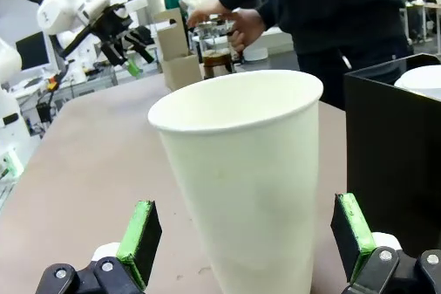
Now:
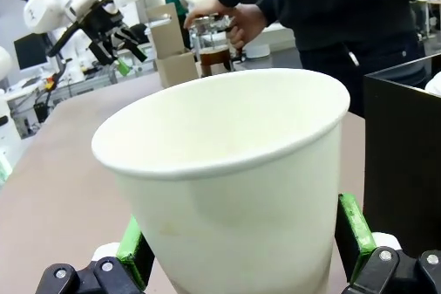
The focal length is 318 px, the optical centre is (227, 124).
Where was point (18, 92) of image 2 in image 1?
[21, 91]
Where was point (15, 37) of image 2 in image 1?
[17, 37]
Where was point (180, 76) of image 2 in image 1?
[185, 77]
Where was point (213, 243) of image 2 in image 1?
[244, 173]
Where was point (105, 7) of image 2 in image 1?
[117, 11]
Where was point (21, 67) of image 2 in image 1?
[23, 68]
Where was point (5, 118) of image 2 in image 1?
[16, 115]
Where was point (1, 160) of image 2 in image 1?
[11, 155]
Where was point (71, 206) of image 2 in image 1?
[91, 192]
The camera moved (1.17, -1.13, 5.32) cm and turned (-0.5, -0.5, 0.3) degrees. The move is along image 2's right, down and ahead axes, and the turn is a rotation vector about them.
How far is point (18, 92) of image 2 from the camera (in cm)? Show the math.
In image 1: (21, 91)
Lens distortion: too large to triangulate
Estimated depth ≈ 214.8 cm
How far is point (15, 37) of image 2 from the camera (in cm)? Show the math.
In image 1: (17, 37)
Lens distortion: too large to triangulate
Estimated depth ≈ 528.6 cm
